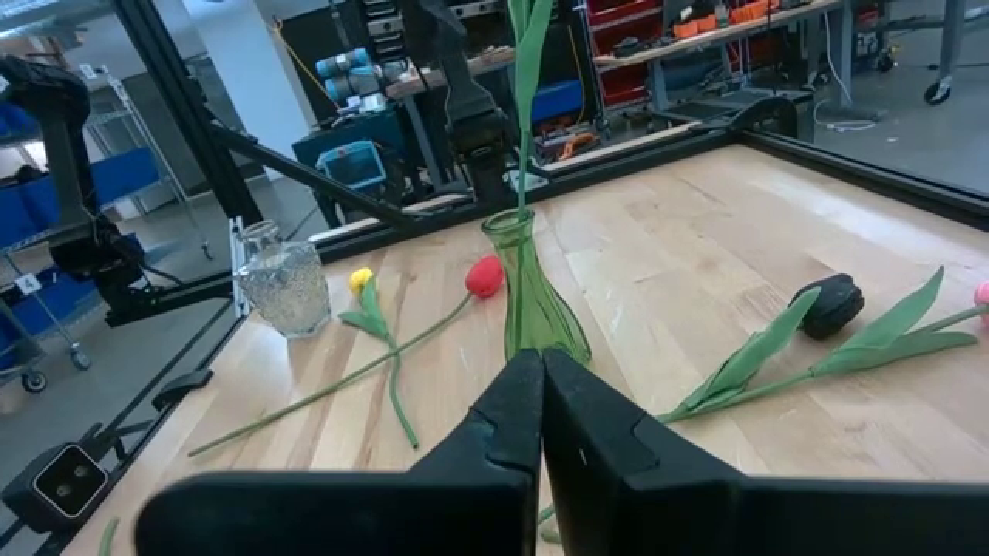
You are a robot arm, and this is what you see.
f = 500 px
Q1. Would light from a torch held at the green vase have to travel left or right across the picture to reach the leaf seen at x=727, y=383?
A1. Right

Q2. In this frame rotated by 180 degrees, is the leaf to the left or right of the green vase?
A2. Left

